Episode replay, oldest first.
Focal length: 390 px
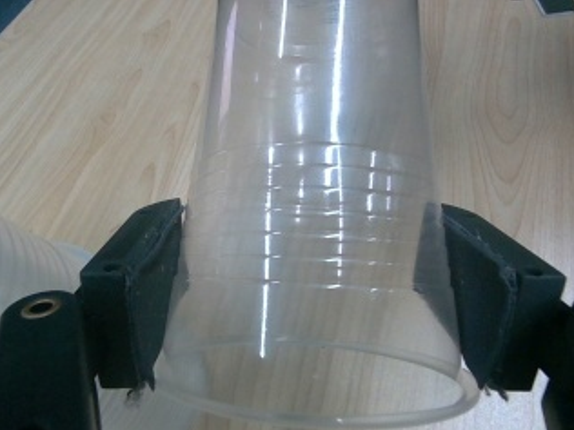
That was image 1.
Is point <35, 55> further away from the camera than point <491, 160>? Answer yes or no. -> yes
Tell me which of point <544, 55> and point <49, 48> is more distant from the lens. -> point <49, 48>
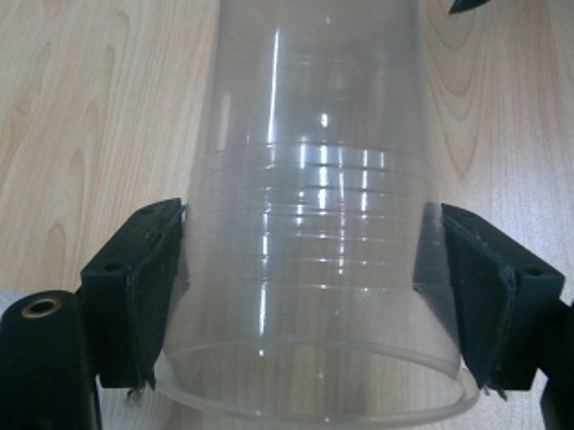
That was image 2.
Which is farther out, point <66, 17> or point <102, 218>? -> point <66, 17>
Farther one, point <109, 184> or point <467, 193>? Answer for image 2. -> point <109, 184>
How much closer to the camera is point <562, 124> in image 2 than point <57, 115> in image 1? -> 12.0 centimeters
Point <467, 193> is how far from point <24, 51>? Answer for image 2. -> 32.5 centimeters
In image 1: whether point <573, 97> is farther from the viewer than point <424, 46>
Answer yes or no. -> no
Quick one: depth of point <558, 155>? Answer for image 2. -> 18.6 centimeters
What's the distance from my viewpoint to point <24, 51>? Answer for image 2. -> 28.9 centimeters
